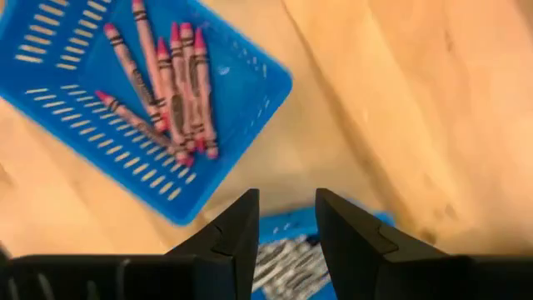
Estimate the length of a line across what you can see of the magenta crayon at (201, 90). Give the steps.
Real span ≈ 8.8 cm
Endpoints: (195, 34), (209, 158)
Span in the image = √((209 - 195)² + (158 - 34)²) = 125 px
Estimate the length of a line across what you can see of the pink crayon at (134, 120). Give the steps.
Real span ≈ 9.2 cm
Endpoints: (95, 90), (191, 164)
Span in the image = √((191 - 95)² + (164 - 90)²) = 121 px
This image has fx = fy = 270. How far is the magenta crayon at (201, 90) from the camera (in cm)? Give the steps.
Distance = focal length × real span / span in the image = 270 × 8.8 / 125 = 19.0 cm
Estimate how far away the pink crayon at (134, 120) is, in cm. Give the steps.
Distance = focal length × real span / span in the image = 270 × 9.2 / 121 = 20.5 cm
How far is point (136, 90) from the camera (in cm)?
20.0
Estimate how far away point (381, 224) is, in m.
0.073
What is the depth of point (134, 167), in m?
0.172
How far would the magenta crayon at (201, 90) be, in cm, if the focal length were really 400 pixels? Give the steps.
Distance = focal length × real span / span in the image = 400 × 8.8 / 125 = 28.2 cm
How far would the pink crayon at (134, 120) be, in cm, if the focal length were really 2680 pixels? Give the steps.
Distance = focal length × real span / span in the image = 2680 × 9.2 / 121 = 203.8 cm
